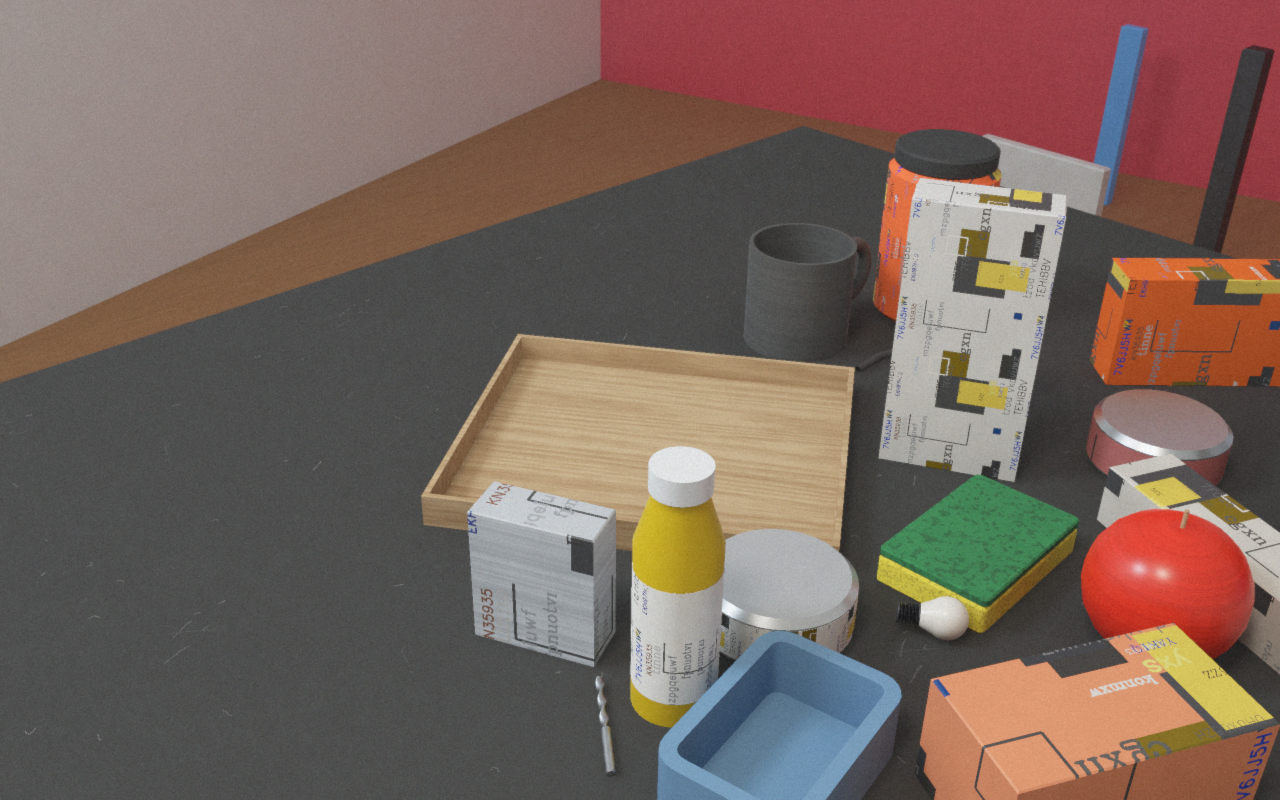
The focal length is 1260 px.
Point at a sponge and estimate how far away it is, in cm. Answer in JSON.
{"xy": [978, 549], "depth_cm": 70.6}
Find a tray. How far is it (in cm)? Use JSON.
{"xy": [642, 408], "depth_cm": 87.8}
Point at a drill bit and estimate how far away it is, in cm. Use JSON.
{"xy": [605, 730], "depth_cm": 60.9}
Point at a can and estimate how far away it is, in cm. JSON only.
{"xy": [1158, 432], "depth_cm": 79.8}
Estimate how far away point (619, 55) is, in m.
4.545
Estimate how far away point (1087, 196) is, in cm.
284.7
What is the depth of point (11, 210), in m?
2.697
